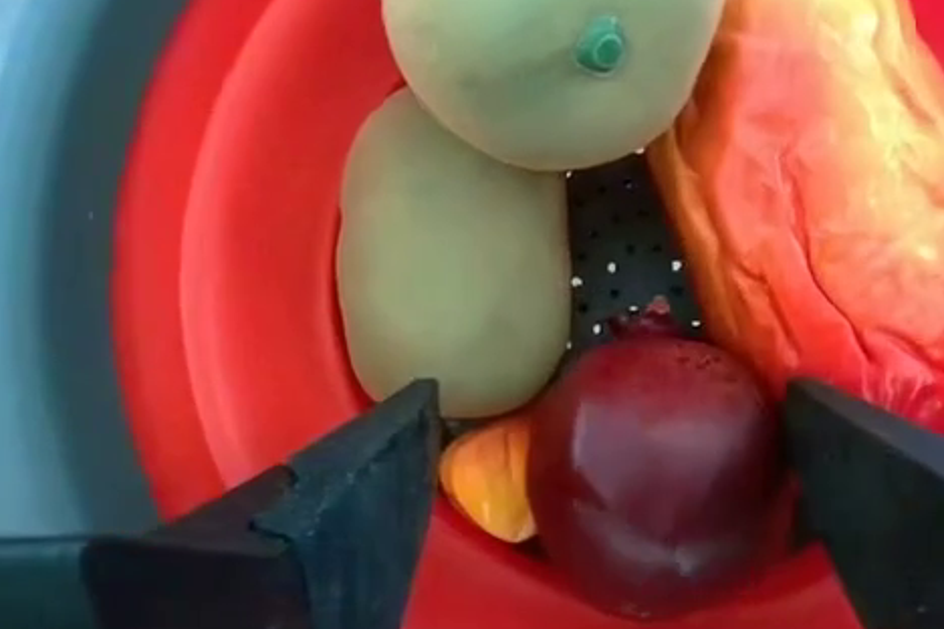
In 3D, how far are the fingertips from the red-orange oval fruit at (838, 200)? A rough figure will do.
0.05 meters
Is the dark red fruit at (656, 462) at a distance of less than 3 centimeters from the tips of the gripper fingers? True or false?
True
